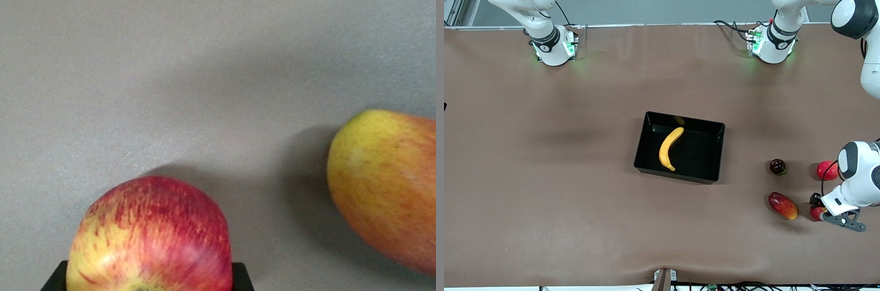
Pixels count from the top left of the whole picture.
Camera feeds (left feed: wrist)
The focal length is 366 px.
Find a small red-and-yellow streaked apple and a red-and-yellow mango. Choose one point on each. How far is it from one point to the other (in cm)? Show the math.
Small red-and-yellow streaked apple: at (149, 273), depth ~ 12.8 cm
Red-and-yellow mango: at (411, 196), depth ~ 13.4 cm
Offset in the image plane ~ 10.0 cm
Depth offset = 13.4 - 12.8 = 0.6 cm
Distance = sqrt(offset in the image plane**2 + depth offset**2) = sqrt(10.0**2 + 0.6**2) = 10.0 cm
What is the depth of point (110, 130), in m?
0.197
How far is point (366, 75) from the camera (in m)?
0.179
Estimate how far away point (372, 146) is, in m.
0.143
